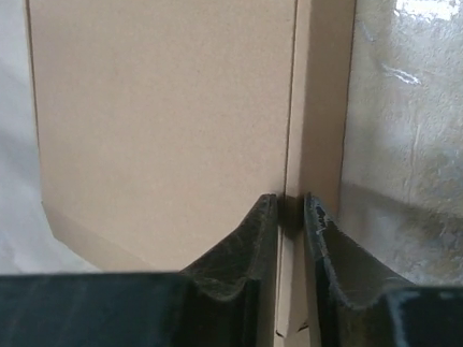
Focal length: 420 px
[INFO] the plain brown corrugated-cardboard paper box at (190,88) from gripper fingertips: 6 cm
